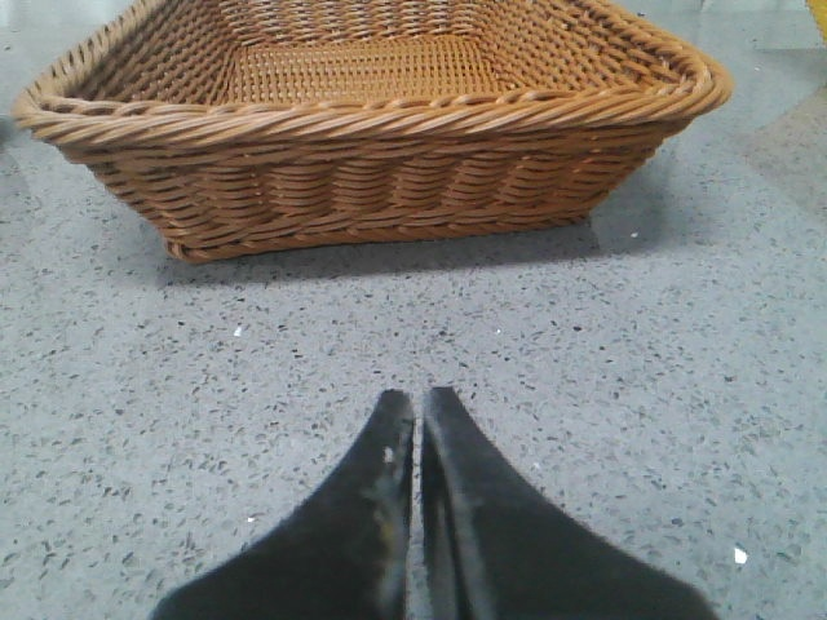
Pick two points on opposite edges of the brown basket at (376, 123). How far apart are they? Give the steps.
Physical size ≈ 20.7 cm
Opposite edges: (31, 131), (681, 131)
Apparent size = 681 − 31 = 650 px
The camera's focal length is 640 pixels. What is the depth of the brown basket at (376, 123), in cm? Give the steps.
Depth = focal length × physical size ÷ apparent size = 640 × 20.7 ÷ 650 = 20.4 cm
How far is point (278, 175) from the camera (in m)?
0.214
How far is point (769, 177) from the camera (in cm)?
30.7
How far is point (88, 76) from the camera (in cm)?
24.1
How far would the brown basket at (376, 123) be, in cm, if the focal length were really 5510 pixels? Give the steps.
Depth = focal length × physical size ÷ apparent size = 5510 × 20.7 ÷ 650 = 175.5 cm
